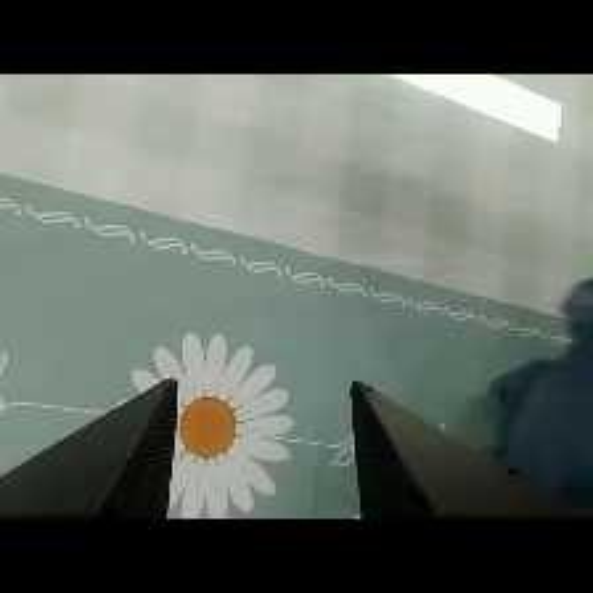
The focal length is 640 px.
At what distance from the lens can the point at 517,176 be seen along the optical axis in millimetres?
552

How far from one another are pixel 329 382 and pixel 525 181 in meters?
0.266

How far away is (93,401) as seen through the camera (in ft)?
1.257

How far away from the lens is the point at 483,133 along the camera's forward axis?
54.3 centimetres

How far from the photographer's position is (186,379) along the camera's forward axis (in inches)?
16.02

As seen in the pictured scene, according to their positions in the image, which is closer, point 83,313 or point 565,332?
point 83,313

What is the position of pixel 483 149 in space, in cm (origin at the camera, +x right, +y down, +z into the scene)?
(17.6, -13.4, 54.0)

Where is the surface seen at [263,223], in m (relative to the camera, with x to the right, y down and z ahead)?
(-0.009, -0.058, 0.447)

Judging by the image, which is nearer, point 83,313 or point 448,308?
point 83,313

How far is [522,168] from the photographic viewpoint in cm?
55.6

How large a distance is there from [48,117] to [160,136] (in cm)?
7.0

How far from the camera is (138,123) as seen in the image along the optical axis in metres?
0.422

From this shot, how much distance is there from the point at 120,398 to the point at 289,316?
0.419ft

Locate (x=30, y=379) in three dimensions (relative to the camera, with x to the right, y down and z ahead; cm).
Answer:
(-14.3, 4.3, 37.1)

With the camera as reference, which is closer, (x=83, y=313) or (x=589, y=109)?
(x=83, y=313)

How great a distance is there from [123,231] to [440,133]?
0.278 metres

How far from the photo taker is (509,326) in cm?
52.4

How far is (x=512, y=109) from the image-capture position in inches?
22.09

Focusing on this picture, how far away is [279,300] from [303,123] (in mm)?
137

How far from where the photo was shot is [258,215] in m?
0.446

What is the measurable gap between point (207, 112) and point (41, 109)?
11.0 cm
